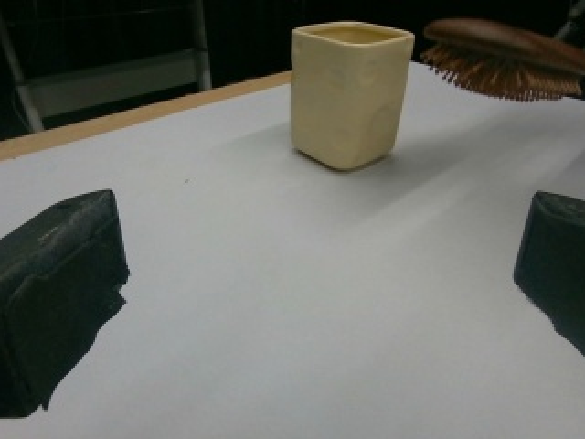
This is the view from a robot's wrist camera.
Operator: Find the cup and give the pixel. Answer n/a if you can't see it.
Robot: <350, 92>
